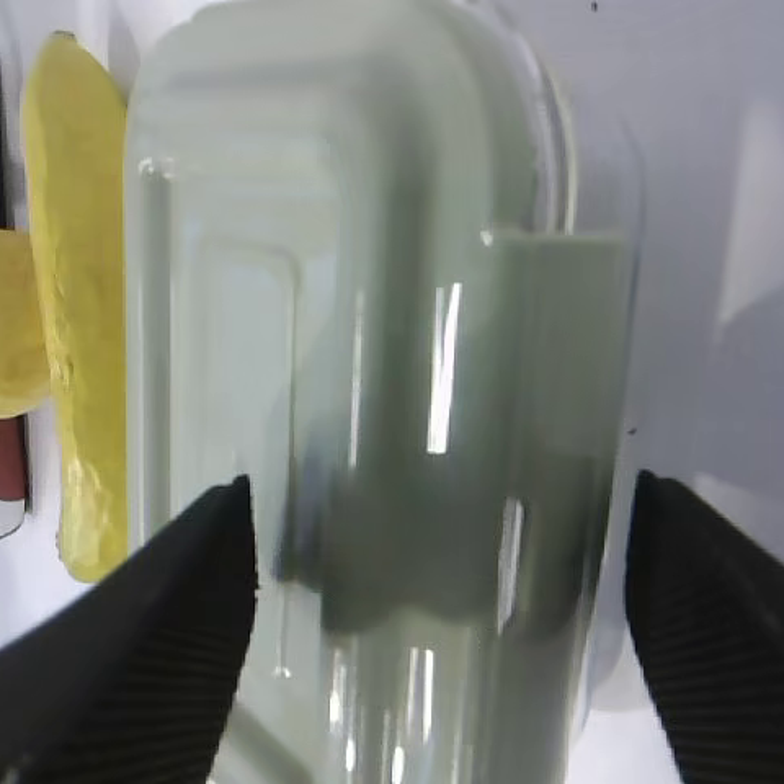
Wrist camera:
Would packing the banana @ <74, 327> away shrink the tally of items left of the gripper in the camera's view? Format: JSON
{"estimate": "yes"}
Suppose a grasp at the current spot misses the banana @ <74, 327>. Seen from the camera, which side of the empty grasp is the banana @ <74, 327> on, left or right? Format: JSON
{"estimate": "left"}
